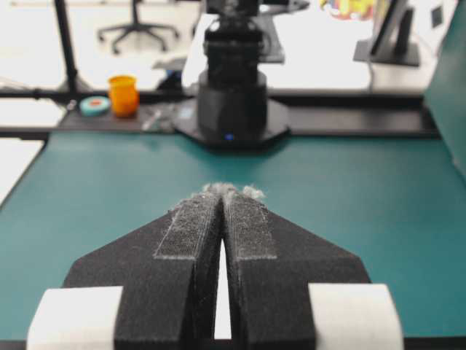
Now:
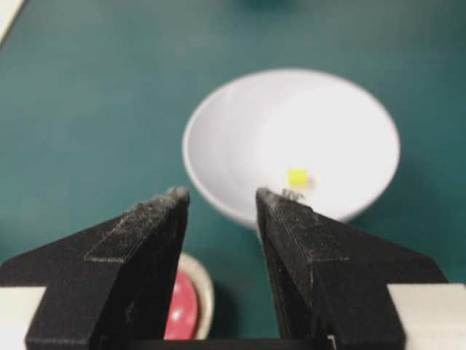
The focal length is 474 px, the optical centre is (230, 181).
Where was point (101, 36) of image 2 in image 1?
[97, 195]
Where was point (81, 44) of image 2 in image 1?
[79, 201]
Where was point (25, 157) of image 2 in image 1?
[21, 294]
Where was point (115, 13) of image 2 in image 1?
[110, 178]
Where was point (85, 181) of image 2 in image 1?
hidden
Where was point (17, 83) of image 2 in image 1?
[19, 230]
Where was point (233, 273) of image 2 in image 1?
out of view
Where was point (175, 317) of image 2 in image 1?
out of view
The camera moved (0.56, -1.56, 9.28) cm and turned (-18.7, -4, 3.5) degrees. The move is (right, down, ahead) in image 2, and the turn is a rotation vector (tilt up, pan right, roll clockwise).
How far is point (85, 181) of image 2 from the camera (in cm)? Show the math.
Same point in image 1: hidden, so can't triangulate
Estimated depth ≈ 41.3 cm
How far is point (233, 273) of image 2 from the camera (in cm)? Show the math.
Same point in image 1: out of view, so can't triangulate
Estimated depth ≈ 34.3 cm
